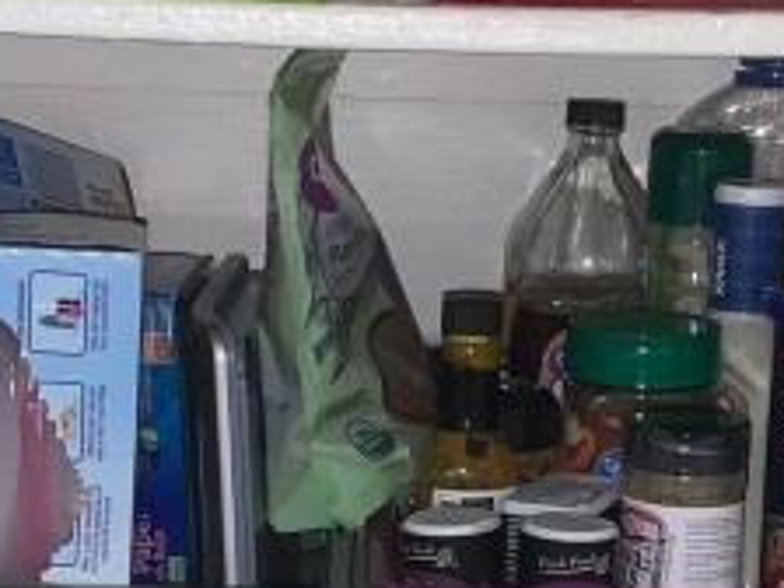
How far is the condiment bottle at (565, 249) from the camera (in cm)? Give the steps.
Edge pixels: (616, 100), (557, 400)
Physical span ≈ 18.3 cm
Span in pixels = √((616 − 557)² + (400 − 100)²) = 306 px
Focal length ≈ 2250 px
Distance = focal length × physical span ÷ span in pixels = 2250 × 18.3 ÷ 306 = 134.6 cm
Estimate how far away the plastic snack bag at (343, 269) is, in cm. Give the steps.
Edge pixels: (328, 51), (355, 534)
Physical span ≈ 23.8 cm
Span in pixels = √((355 − 328)² + (534 − 51)²) = 484 px
Distance = focal length × physical span ÷ span in pixels = 2250 × 23.8 ÷ 484 = 110.6 cm
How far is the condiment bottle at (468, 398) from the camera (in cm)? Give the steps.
Edge pixels: (472, 290), (468, 502)
Physical span ≈ 10.4 cm
Span in pixels = √((472 − 468)² + (502 − 290)²) = 212 px
Distance = focal length × physical span ÷ span in pixels = 2250 × 10.4 ÷ 212 = 110.4 cm
